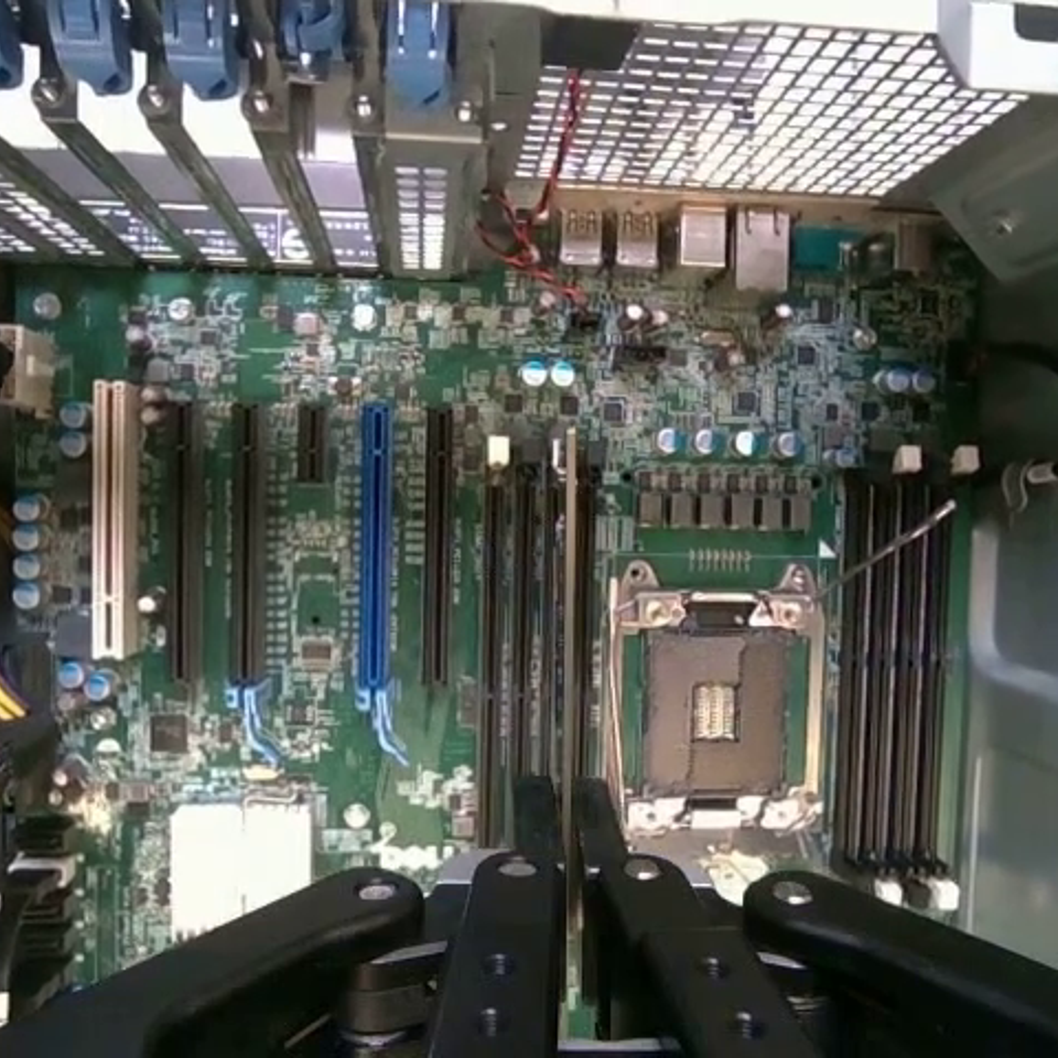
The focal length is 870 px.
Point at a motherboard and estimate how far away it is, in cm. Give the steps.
Pixel: (380, 549)
Endpoints: (19, 627), (961, 575)
Size in the image = sqrt((961 - 19)**2 + (627 - 575)**2) = 943 px
Real size ~ 31.7 cm
Distance = focal length * real size / size in the image = 870 * 31.7 / 943 = 29.2 cm
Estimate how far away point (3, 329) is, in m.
0.25
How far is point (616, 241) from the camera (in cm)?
27.4
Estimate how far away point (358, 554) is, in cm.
28.5
